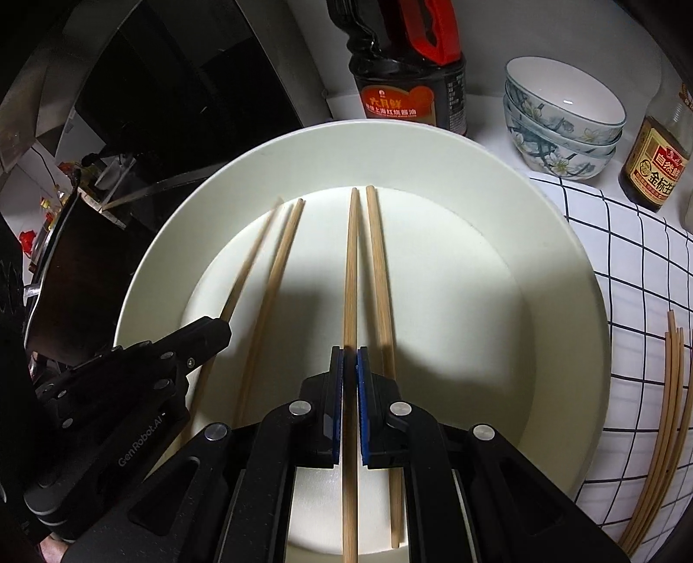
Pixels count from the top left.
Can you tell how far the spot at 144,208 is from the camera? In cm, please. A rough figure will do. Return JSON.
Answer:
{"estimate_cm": 41}
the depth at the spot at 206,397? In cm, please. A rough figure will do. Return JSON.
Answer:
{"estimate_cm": 16}
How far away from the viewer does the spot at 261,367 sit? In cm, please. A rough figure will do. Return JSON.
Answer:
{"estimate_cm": 16}
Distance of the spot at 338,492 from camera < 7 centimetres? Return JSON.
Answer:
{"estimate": false}
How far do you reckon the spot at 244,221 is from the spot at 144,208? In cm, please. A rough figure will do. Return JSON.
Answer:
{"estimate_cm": 39}
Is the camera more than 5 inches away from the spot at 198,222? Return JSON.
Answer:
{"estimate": true}
